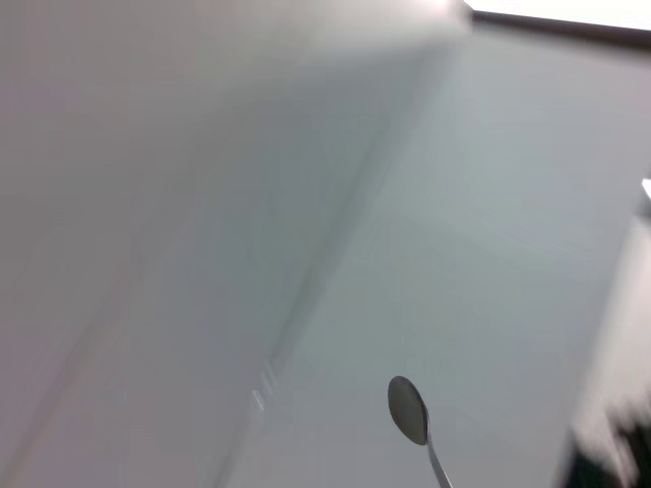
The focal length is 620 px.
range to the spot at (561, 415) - 68.4 cm.
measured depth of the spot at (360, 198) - 77.4 cm.
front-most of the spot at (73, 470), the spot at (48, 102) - The spot at (48, 102).
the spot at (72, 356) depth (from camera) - 47.4 cm.
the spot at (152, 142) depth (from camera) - 44.8 cm.
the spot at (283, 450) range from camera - 72.6 cm.
